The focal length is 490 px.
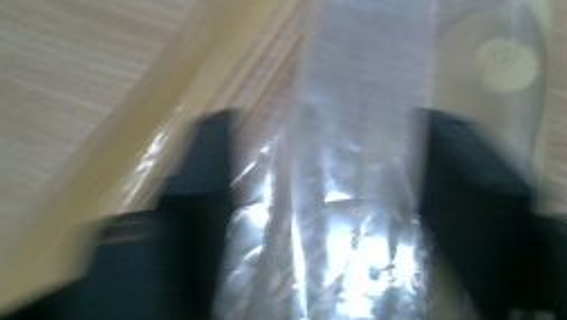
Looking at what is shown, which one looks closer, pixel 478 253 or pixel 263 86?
pixel 478 253

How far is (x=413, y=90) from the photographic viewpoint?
0.103 metres

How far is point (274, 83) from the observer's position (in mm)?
113

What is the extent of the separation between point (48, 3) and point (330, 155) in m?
0.102

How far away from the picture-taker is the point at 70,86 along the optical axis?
12.8cm

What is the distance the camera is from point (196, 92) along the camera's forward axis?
0.410 feet

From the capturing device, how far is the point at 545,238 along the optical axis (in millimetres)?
65

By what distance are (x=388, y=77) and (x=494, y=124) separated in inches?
0.94

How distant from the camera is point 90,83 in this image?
128 mm

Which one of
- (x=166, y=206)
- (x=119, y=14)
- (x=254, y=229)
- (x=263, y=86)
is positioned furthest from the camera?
(x=119, y=14)

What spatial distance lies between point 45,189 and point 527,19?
12.8 cm

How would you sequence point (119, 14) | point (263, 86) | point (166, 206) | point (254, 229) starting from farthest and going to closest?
1. point (119, 14)
2. point (263, 86)
3. point (254, 229)
4. point (166, 206)

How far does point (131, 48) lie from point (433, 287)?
0.098 m

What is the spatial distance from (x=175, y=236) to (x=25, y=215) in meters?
0.060

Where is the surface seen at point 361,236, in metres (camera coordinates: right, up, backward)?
(0.014, -0.014, -0.090)

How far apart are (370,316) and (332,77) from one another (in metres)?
0.050

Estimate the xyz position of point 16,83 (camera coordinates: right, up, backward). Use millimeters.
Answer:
(-71, 20, -129)

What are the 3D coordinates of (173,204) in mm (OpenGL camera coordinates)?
(-16, -6, -70)

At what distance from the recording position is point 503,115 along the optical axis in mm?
103

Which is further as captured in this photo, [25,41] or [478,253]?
[25,41]

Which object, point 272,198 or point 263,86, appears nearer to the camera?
point 272,198

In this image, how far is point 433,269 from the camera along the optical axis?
0.087 m

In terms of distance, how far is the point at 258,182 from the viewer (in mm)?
96
